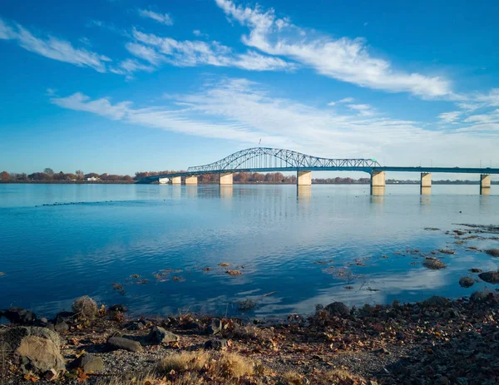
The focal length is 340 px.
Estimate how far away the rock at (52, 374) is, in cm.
592.6
